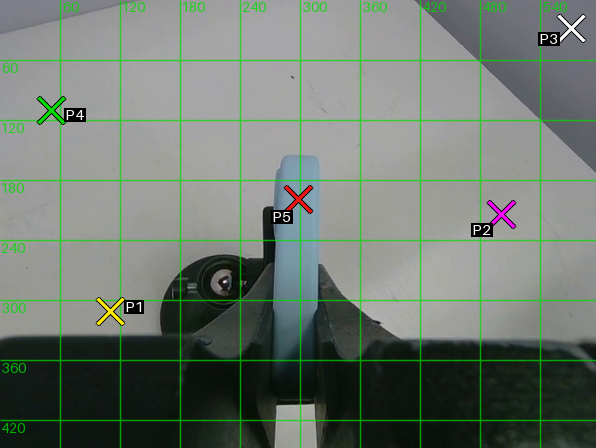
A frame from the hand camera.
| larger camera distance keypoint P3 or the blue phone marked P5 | keypoint P3 |
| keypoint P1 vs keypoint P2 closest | keypoint P1 |
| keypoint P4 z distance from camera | 15.9 inches |
